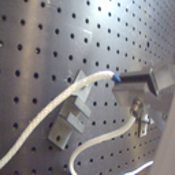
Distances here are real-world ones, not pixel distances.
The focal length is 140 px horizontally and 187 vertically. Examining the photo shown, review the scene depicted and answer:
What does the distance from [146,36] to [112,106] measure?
17.2 centimetres

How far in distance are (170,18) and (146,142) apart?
0.34 meters

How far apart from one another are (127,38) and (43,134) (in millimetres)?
211

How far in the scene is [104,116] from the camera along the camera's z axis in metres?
0.25

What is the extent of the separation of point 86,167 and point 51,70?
0.435 feet

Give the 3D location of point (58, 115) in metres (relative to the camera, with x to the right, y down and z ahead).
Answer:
(-0.041, 0.027, 0.191)

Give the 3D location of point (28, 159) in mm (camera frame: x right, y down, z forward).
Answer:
(-80, 70, 169)

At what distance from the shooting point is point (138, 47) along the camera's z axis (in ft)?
1.00

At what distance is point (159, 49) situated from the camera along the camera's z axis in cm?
37.1

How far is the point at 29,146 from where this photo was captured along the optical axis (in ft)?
0.56

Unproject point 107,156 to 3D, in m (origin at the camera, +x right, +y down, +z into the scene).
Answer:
(0.034, 0.095, 0.255)

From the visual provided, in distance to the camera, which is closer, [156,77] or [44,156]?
[156,77]

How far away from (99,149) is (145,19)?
10.10 inches

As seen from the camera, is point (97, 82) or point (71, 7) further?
point (97, 82)

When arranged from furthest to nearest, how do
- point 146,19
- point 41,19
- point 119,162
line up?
point 146,19 > point 119,162 > point 41,19

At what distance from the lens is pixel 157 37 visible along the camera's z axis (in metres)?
0.36

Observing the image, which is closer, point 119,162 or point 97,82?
point 97,82

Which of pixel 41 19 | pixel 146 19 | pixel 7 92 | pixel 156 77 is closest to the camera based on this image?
pixel 156 77

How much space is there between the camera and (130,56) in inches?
11.27

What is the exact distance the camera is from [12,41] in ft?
0.51

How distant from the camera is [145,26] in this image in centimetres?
32.4

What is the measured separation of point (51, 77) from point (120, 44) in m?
0.15

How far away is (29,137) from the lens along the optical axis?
6.70 inches
